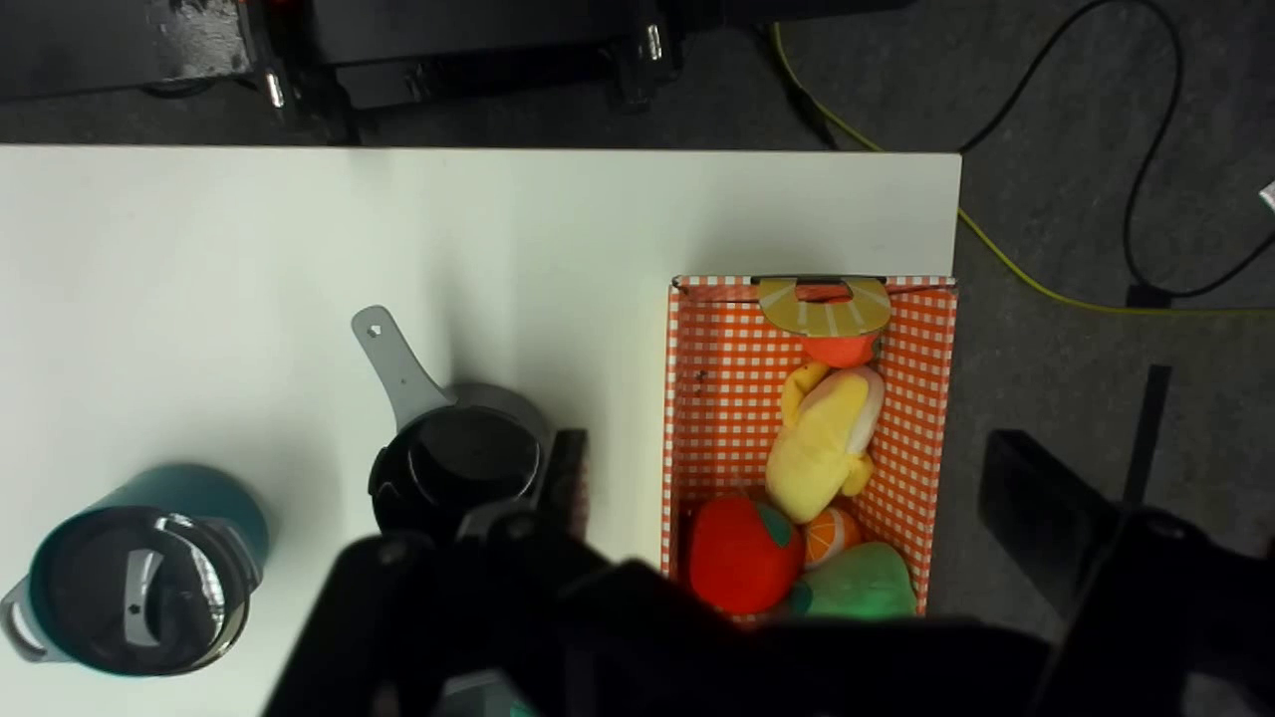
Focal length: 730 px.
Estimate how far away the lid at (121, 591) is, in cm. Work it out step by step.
True span ≈ 12.3 cm
Edge pixels: (33, 591), (247, 591)
Span in pixels = 247 − 33 = 214 px
Depth = focal length × true span ÷ span in pixels = 730 × 12.3 ÷ 214 = 42.0 cm
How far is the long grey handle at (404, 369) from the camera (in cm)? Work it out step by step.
True span ≈ 7.1 cm
Edge pixels: (372, 305), (425, 412)
Span in pixels = √((425 − 372)² + (412 − 305)²) = 119 px
Depth = focal length × true span ÷ span in pixels = 730 × 7.1 ÷ 119 = 43.6 cm
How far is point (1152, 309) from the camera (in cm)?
142.5
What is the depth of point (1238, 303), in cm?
145.1
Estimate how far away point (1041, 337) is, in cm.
140.5
